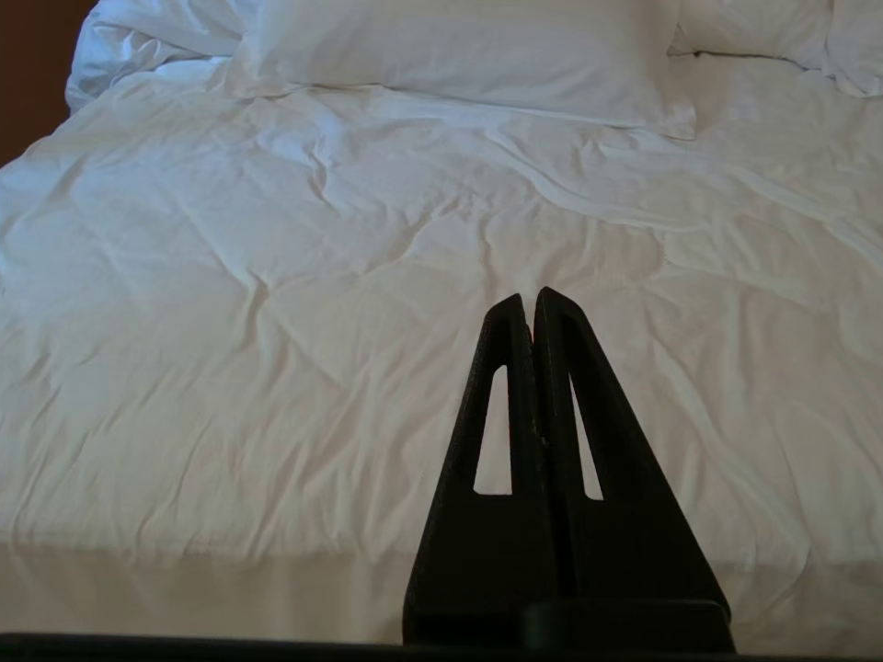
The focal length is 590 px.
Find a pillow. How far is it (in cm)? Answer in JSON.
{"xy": [564, 58], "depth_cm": 92.9}
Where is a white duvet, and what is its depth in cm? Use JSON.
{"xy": [188, 306], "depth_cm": 62.7}
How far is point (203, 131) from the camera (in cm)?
94.3
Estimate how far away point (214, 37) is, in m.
1.153
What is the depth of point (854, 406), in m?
0.504
